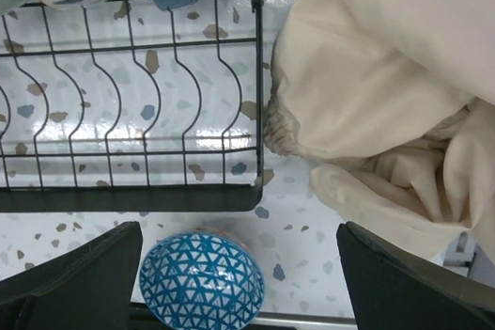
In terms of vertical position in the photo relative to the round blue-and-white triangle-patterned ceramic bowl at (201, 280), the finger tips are further up.
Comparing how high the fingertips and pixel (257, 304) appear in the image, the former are higher.
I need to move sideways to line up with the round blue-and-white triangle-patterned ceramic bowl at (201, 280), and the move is 0.041 m to the left.
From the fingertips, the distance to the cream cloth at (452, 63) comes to 0.147 m.
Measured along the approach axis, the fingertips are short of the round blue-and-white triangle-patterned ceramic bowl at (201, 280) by 0.089 m.
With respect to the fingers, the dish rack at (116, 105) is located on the left.
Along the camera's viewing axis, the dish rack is 0.344 m out.
